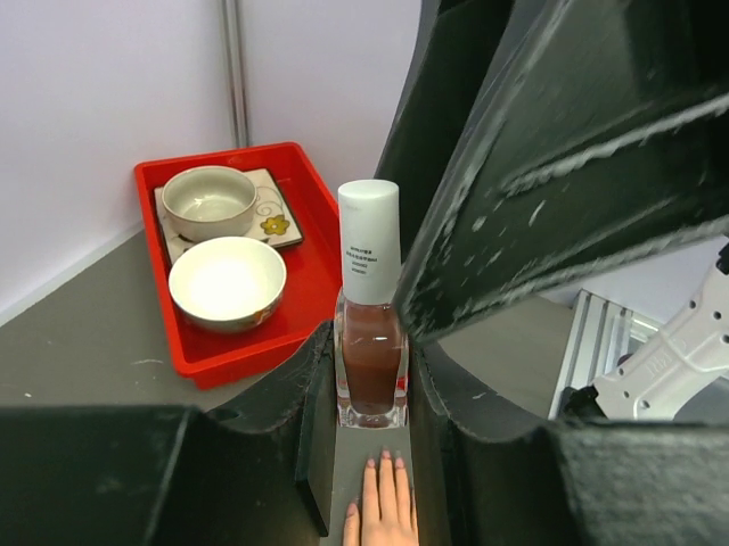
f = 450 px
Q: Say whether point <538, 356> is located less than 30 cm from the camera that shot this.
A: No.
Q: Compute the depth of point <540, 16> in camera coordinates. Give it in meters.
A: 0.075 m.
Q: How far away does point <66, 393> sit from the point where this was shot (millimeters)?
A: 550 mm.
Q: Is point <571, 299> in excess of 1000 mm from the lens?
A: No.
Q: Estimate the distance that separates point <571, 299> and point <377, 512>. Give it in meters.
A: 0.506 m.
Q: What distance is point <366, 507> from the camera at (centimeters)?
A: 48.6 cm.
